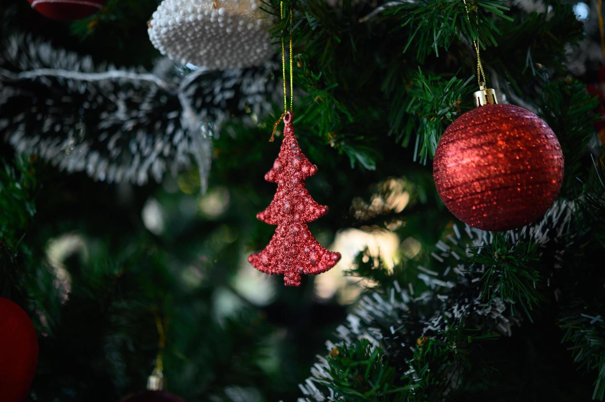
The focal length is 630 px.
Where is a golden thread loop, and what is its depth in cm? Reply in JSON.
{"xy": [291, 65], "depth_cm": 26.7}
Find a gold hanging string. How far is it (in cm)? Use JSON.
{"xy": [160, 343], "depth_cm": 35.5}
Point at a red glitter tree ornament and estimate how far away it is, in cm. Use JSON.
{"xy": [293, 218], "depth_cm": 28.1}
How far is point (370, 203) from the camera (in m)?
0.380
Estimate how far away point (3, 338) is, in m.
0.250
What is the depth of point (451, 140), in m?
0.239
